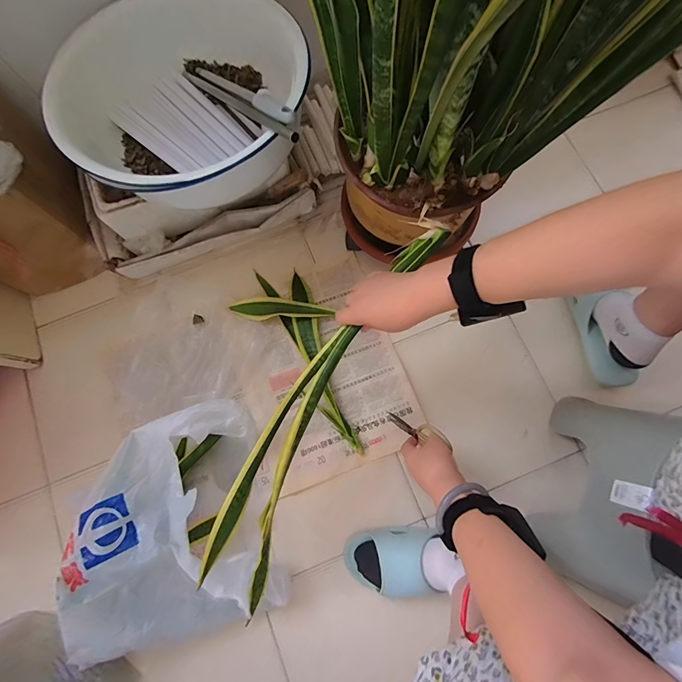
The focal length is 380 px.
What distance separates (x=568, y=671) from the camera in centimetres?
24.8

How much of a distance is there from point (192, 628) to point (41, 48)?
3.131 ft

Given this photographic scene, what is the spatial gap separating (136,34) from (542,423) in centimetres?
94.4

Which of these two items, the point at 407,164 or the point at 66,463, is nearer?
the point at 407,164

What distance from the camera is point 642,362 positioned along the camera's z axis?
0.620 metres

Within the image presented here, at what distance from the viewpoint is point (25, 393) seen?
2.363 feet

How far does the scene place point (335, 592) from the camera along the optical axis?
0.631 meters

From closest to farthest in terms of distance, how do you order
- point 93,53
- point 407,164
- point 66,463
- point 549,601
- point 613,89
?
point 549,601 < point 613,89 < point 407,164 < point 93,53 < point 66,463

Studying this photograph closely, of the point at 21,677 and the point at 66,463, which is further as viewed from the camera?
the point at 66,463

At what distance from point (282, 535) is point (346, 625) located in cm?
18.0

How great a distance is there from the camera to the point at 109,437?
0.702m

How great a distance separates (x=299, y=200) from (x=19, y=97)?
483 millimetres

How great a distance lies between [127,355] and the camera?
0.741 m

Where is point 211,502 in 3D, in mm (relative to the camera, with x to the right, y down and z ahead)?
(-224, 279, 658)

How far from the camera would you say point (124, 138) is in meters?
0.600

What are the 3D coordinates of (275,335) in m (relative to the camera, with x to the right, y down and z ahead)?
(-0.125, -0.010, 0.729)

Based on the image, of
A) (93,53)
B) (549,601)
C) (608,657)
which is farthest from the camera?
(93,53)

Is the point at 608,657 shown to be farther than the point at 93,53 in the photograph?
No

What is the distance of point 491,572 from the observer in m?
0.329

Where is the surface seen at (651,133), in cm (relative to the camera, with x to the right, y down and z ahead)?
(77.0, -51.4, 94.2)

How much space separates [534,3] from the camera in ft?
1.072

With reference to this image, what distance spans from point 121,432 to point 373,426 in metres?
0.466

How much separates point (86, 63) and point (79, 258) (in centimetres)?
33.2
